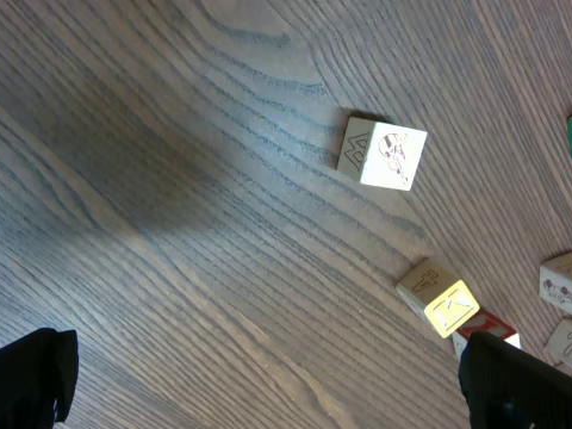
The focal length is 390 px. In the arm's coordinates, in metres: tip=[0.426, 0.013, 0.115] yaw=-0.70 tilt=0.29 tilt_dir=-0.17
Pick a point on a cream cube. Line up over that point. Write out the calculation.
Cream cube: pixel (380, 154)
Spot straight below the gripper: (195, 209)
Error right in the picture ~ 0.088 m
Error up in the picture ~ 0.032 m
Picture right, in the arm's axes = (cos(yaw), sin(yaw)) = (cos(-0.70), sin(-0.70)) = (0.765, -0.644)
Picture up, in the arm's axes = (-sin(yaw), cos(yaw)) = (0.644, 0.765)
Move = error right * picture right + error up * picture up = 0.088 * (0.765, -0.644) + 0.032 * (0.644, 0.765) = (0.088, -0.032) m
Goal = tip + move = (0.426, 0.013) + (0.088, -0.032) = (0.514, -0.019) m
Distance to move = sqrt(0.088**2 + (-0.032)**2) = 0.094 m
Already lined up (within 0.02 m)? 0.094 >= 0.02, so no
